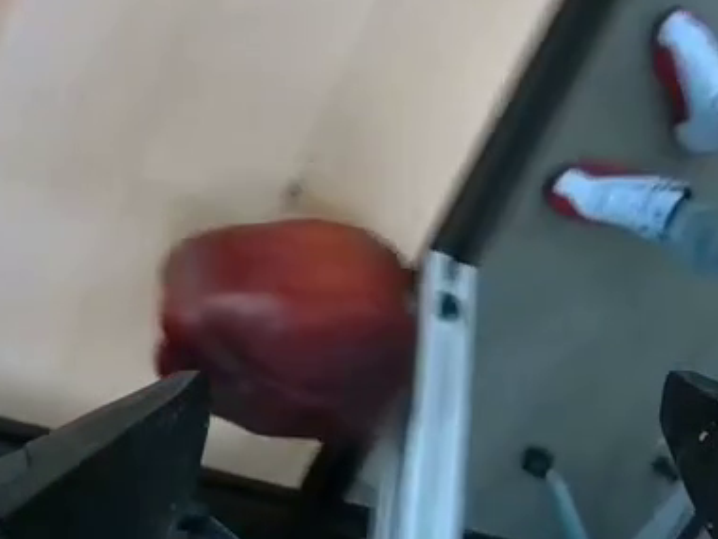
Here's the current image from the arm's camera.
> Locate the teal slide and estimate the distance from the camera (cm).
The camera can't see the teal slide from here.
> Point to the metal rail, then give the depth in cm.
column 427, row 445, 18 centimeters
